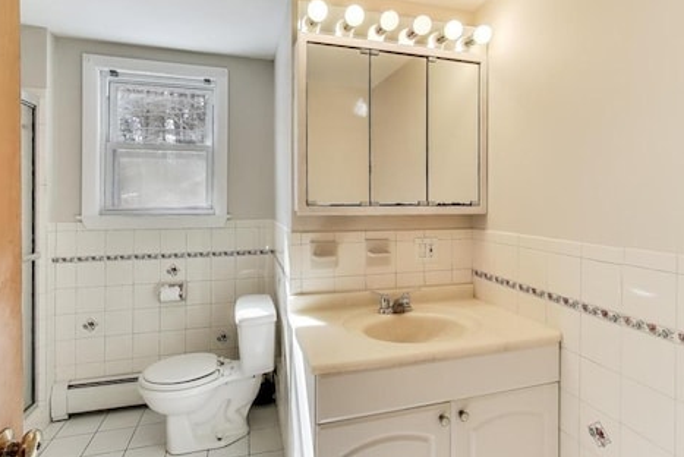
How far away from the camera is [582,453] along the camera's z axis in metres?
1.38

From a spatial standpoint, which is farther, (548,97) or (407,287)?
(407,287)

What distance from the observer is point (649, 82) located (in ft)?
3.74

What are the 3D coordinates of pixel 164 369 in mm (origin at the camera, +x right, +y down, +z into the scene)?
(-903, 725, 2241)

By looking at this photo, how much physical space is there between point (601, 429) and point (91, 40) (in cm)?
307

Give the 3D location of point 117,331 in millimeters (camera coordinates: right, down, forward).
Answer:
(-1325, 614, 2616)

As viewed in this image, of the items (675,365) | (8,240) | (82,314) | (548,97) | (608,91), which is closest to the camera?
(8,240)

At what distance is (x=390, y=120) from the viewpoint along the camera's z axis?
6.17 feet

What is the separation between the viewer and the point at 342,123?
5.94ft

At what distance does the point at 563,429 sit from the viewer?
4.79 feet

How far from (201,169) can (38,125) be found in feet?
2.76

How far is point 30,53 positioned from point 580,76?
2.64 metres

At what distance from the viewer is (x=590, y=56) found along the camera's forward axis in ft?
4.36

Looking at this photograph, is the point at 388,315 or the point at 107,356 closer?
the point at 388,315

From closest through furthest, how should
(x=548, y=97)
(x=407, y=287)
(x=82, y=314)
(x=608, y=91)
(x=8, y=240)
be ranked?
1. (x=8, y=240)
2. (x=608, y=91)
3. (x=548, y=97)
4. (x=407, y=287)
5. (x=82, y=314)

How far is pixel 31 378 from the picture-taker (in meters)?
2.42

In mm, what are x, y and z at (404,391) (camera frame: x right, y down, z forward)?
(199, 509, 1314)

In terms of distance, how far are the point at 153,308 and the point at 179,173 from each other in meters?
0.84

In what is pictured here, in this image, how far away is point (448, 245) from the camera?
2022 millimetres

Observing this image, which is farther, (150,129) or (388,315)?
(150,129)

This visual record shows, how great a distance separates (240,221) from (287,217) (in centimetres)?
90

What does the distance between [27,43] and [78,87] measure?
0.29m

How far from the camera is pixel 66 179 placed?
253cm
